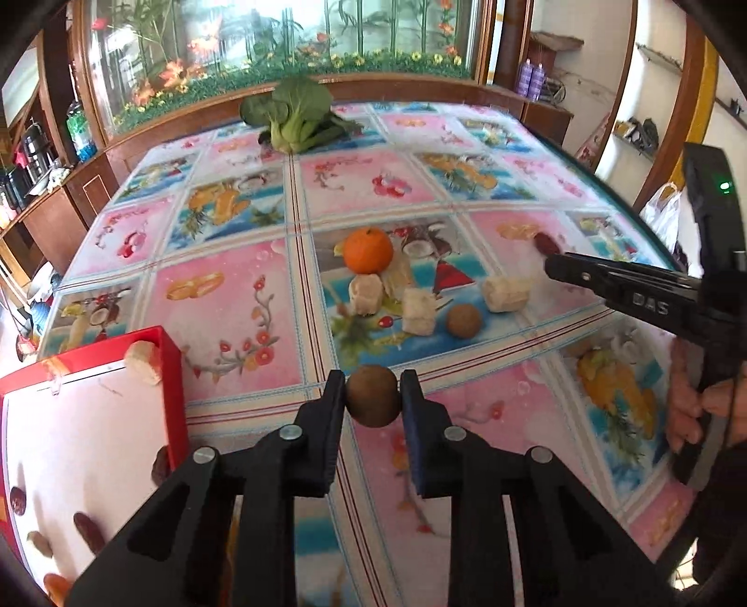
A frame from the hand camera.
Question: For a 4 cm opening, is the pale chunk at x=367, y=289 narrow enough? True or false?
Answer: true

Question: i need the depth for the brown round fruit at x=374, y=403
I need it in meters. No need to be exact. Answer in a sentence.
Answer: The distance from the camera to the brown round fruit at x=374, y=403 is 0.10 m.

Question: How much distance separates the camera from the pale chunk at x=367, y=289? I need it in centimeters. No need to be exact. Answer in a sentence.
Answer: Relative to the camera, the pale chunk at x=367, y=289 sits at a depth of 18 cm.

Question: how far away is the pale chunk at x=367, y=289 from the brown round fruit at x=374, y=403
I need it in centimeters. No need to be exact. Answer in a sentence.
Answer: Taking depth into account, the brown round fruit at x=374, y=403 and the pale chunk at x=367, y=289 are 9 cm apart.

